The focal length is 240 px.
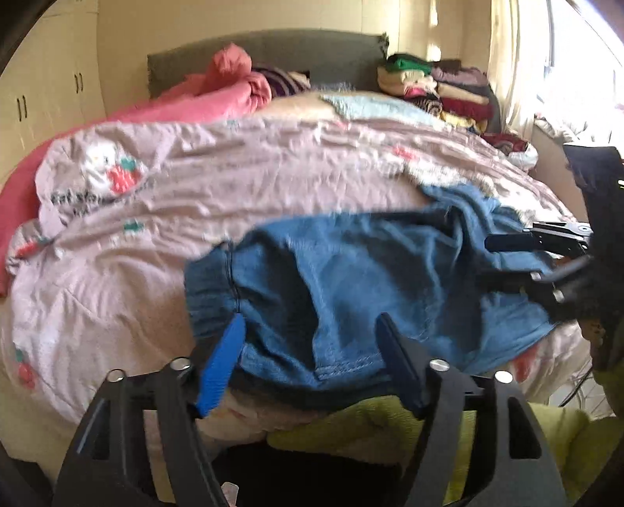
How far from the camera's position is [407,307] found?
0.594 feet

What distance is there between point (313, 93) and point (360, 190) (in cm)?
141.4

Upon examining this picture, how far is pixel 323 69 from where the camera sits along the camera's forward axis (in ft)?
5.182

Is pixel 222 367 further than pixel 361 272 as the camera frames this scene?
No

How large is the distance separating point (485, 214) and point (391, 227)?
0.142 metres

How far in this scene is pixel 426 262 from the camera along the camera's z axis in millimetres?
190

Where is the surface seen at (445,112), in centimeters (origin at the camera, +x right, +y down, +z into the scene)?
(99.3, -105.1, 136.7)

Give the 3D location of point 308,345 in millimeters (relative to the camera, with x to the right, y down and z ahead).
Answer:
(-2, 57, 141)

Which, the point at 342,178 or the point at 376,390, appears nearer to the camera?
the point at 376,390

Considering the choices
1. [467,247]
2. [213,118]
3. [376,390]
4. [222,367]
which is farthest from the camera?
[213,118]

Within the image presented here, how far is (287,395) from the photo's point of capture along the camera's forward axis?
13.2cm

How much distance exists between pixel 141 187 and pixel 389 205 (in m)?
0.415

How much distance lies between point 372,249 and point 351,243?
0.067 feet

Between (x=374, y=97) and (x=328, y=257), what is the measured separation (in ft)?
5.092

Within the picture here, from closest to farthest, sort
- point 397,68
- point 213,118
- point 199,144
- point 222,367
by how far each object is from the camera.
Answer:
point 222,367 < point 199,144 < point 213,118 < point 397,68

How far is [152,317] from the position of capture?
17.2 centimetres

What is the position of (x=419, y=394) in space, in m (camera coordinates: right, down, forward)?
(0.034, 0.044, 0.061)

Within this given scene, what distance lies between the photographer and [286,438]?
0.131 meters

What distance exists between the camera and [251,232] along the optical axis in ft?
0.580

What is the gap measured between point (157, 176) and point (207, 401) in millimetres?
441

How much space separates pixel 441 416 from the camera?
47mm

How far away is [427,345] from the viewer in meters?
0.158

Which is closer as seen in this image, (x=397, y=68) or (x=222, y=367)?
(x=222, y=367)
